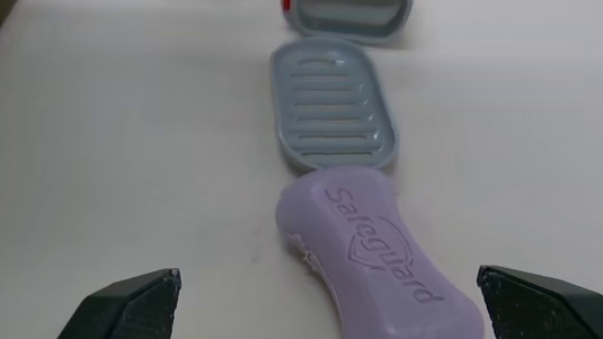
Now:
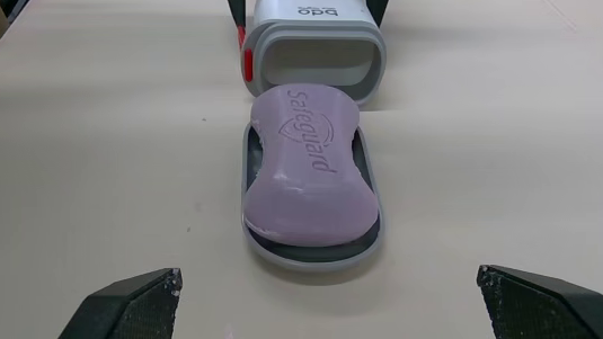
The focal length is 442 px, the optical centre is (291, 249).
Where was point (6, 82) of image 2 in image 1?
[46, 1]
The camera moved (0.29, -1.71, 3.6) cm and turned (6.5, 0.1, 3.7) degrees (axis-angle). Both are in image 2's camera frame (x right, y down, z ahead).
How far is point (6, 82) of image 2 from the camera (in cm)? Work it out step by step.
In image 1: (46, 1)
Lens distortion: too large to triangulate
Depth by eye ≈ 25.7 cm
